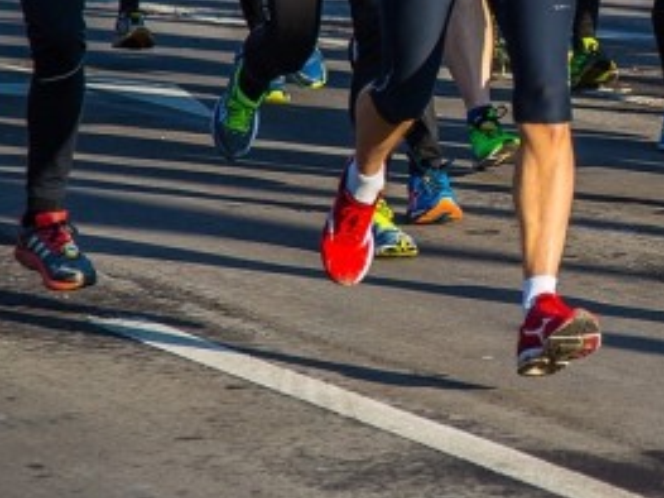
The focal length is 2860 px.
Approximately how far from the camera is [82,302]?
27.2 ft

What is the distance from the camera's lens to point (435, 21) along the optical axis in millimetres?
7313

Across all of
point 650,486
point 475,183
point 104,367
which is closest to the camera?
point 650,486

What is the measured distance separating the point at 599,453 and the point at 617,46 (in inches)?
373

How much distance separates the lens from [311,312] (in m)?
8.20

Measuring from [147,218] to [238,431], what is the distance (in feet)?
10.8

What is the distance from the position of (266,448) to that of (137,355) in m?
1.13

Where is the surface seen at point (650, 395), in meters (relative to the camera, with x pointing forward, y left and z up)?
(7.13, -0.80, -0.37)

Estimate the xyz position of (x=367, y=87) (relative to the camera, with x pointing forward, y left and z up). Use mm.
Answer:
(8171, -101, 461)

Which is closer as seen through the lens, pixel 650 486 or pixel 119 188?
pixel 650 486

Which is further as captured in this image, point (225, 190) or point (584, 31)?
point (584, 31)

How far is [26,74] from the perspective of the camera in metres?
14.1

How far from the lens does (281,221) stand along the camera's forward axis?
989cm

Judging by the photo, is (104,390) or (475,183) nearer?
(104,390)

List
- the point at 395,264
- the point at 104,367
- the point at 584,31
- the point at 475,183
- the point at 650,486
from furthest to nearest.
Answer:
the point at 584,31, the point at 475,183, the point at 395,264, the point at 104,367, the point at 650,486

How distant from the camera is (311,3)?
900 centimetres

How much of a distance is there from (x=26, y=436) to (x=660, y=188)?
4612 mm

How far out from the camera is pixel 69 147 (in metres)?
8.53

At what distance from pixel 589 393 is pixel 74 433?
52.6 inches

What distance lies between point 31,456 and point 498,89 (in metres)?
7.61

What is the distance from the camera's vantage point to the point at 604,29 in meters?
16.6

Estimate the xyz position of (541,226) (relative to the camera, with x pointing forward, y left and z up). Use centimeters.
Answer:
(721, -53, 6)

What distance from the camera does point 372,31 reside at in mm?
8547
